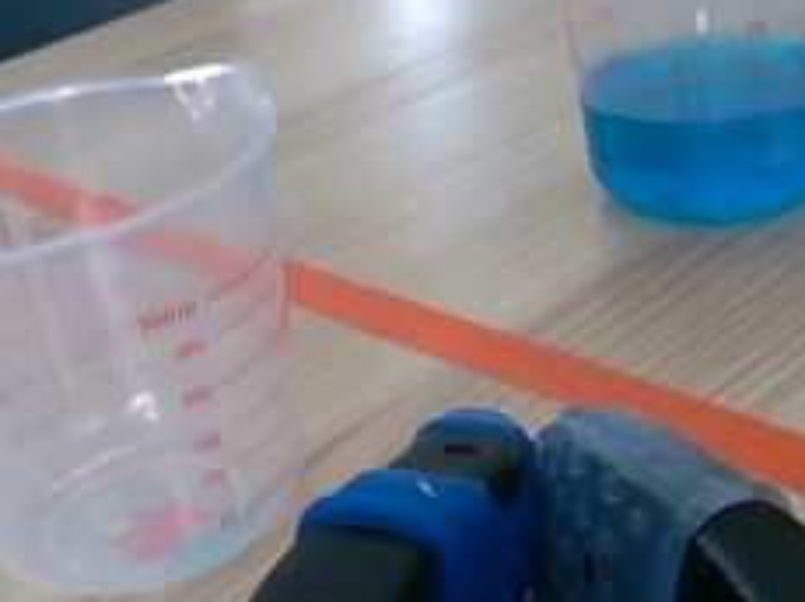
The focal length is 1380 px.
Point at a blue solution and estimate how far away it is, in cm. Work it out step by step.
Location: (712, 127)
Endpoints: (717, 36), (717, 218)
Size in pixels = 218 - 36 = 182 px
Real size: about 5.3 cm
Distance from the camera = focal length * real size / size in pixels = 1380 * 5.3 / 182 = 40.2 cm
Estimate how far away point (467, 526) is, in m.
0.11
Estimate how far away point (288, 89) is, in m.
0.57
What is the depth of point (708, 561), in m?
0.10
